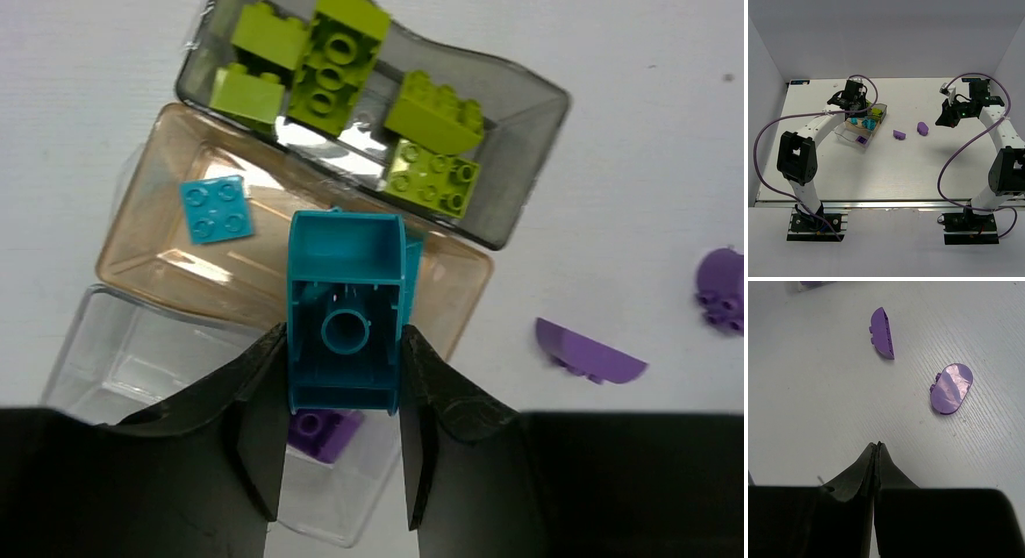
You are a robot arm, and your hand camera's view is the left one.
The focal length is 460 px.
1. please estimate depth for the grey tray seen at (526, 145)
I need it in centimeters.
roughly 22.5 cm
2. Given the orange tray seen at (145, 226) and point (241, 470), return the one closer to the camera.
point (241, 470)
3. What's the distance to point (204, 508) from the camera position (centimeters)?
roughly 6.5 cm
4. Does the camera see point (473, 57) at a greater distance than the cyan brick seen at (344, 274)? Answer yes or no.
yes
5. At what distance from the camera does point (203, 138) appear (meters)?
roughly 0.237 m
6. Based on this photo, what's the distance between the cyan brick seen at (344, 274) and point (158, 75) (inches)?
roughly 7.1 in
